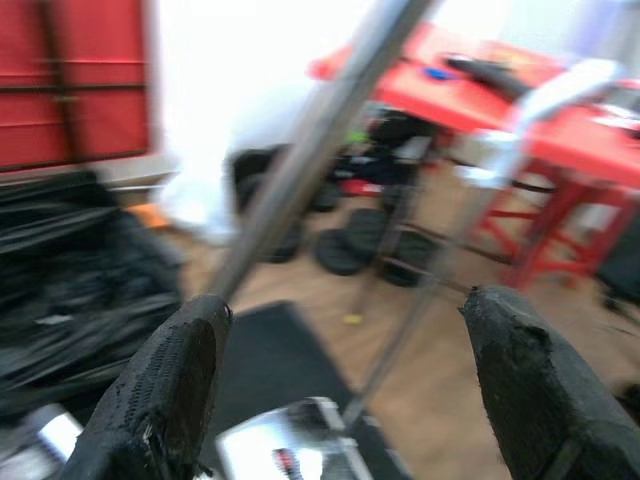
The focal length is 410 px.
1. distance from camera to the surface at (490,339)? Tell me briefly.
Its depth is about 0.087 m.
2. I want the one farther from the camera, the surface at (426,110) or the surface at (110,406). Tell me briefly.
That's the surface at (426,110).
3. What distance is the surface at (45,274) from the camera at? Tell me briefly.
The surface at (45,274) sits about 0.927 m away.
4. I'm trying to figure out if the surface at (190,328) or the surface at (432,67) is closer to the camera. Which? Tell me briefly.
That's the surface at (190,328).
5. The surface at (109,286) — depth? Tell me briefly.
Roughly 0.978 m from the viewpoint.
